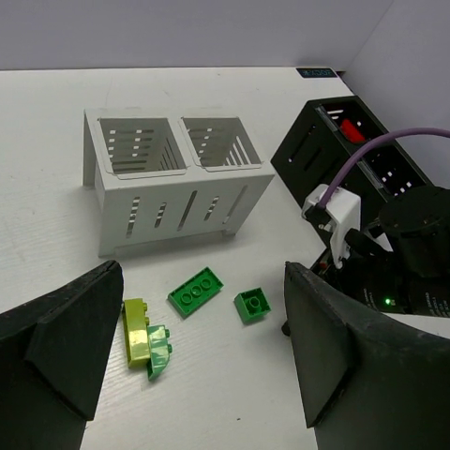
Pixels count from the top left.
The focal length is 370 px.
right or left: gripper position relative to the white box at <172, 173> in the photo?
right
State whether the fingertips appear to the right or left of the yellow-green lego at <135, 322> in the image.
right
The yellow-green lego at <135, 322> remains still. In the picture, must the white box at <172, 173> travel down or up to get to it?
down
